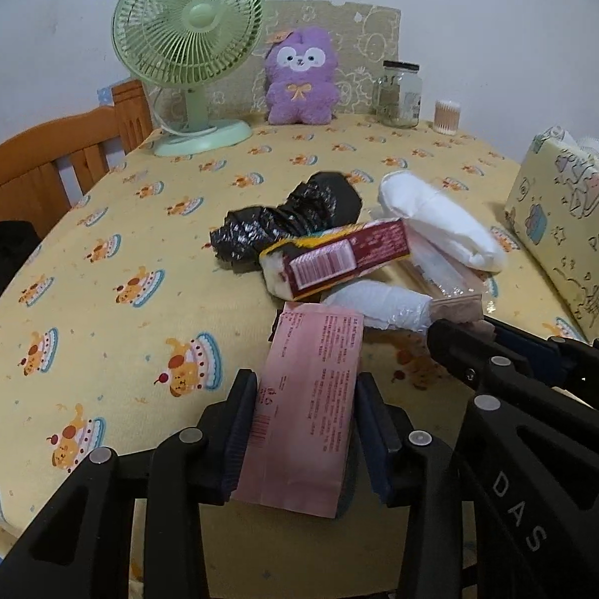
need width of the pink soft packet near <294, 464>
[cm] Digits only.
3.6

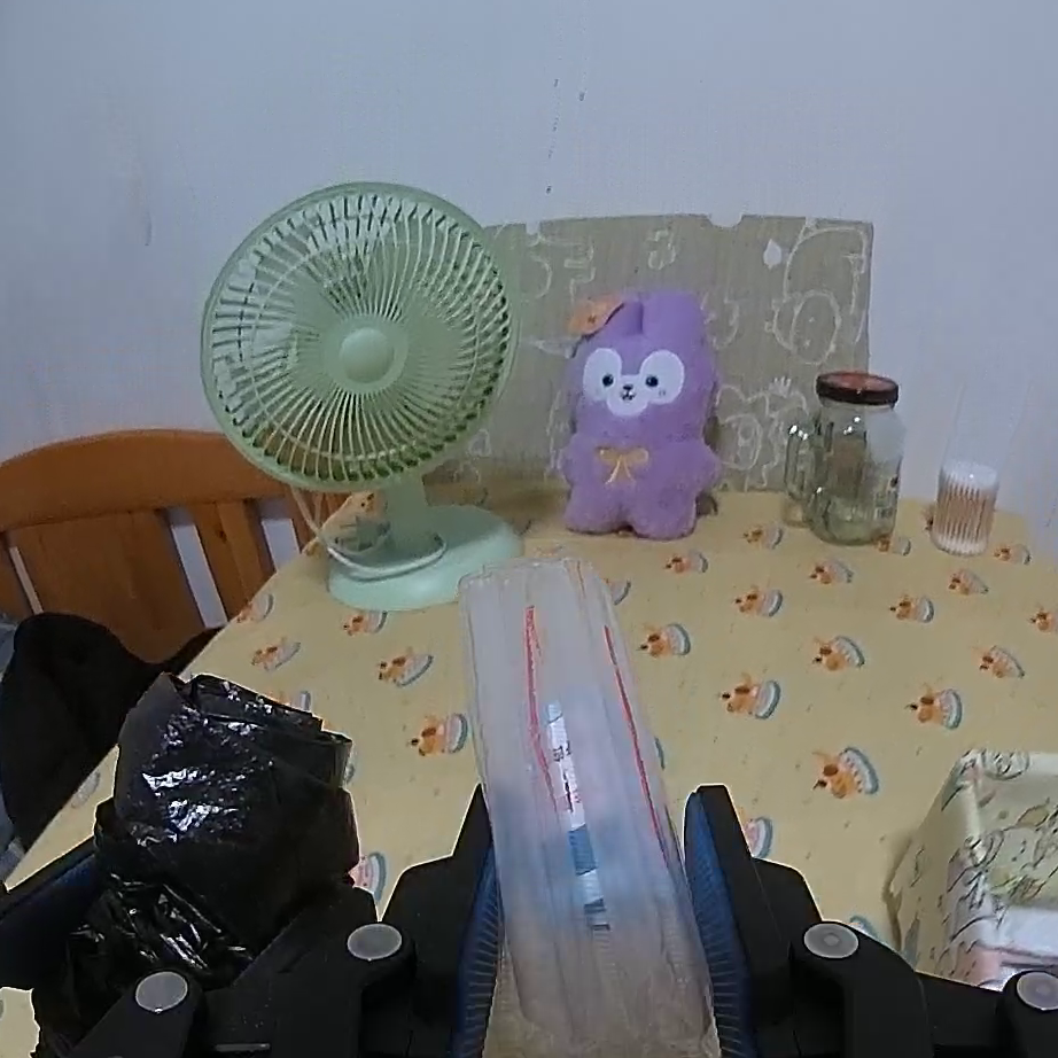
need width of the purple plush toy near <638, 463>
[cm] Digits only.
11.7

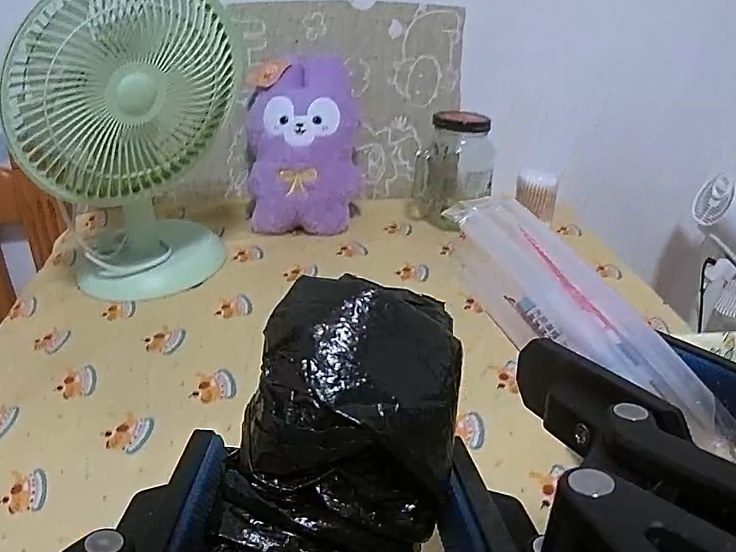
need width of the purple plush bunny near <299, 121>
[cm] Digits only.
12.3

